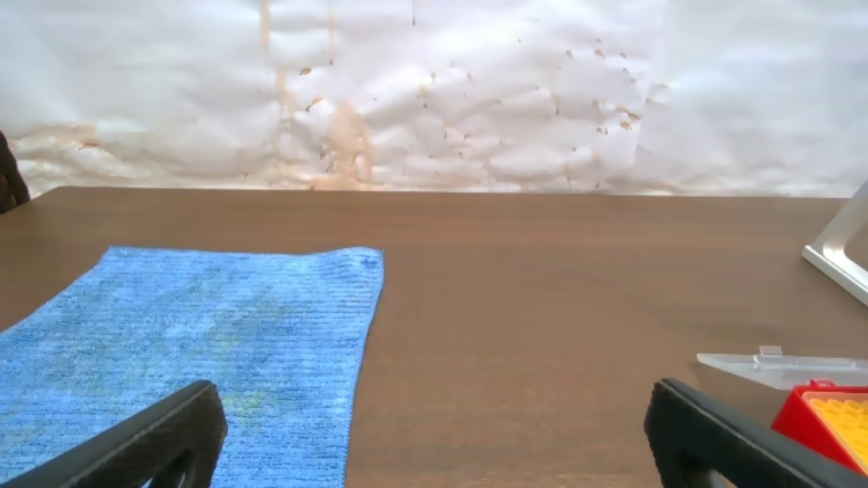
the tip box at (829, 415) lateral offset from jaws (inches) = 8.5 right
cloth visible = yes
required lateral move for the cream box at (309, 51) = not in the image
